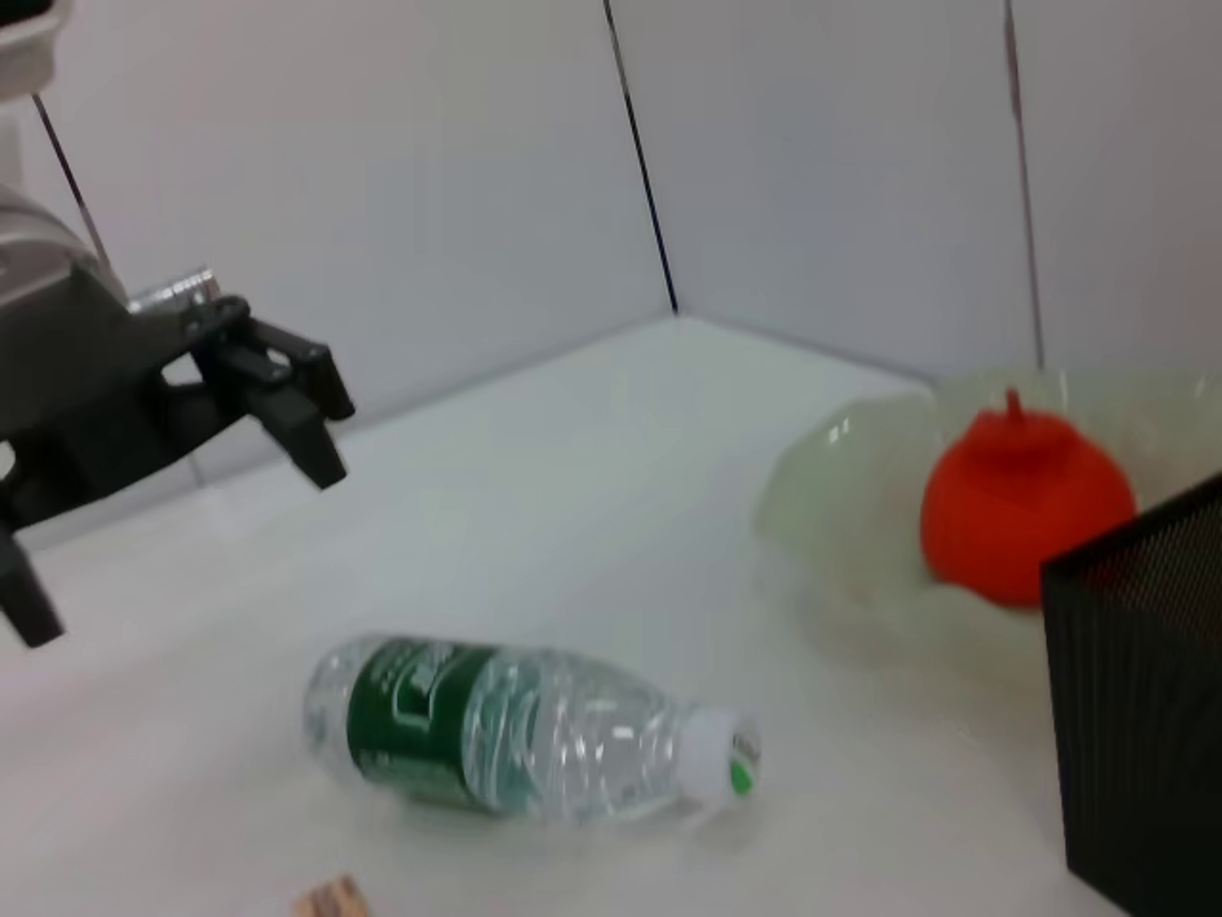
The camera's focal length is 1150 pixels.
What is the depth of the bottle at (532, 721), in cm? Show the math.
True span: about 5.8 cm
Edges: (519, 815), (543, 650)
Apparent span = sqrt((543 - 519)^2 + (815 - 650)^2) = 167 px
Depth = focal length * true span / apparent span = 1150 * 5.8 / 167 = 39.9 cm
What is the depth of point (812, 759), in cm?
42.9
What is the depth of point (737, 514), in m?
0.62
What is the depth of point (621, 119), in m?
0.92
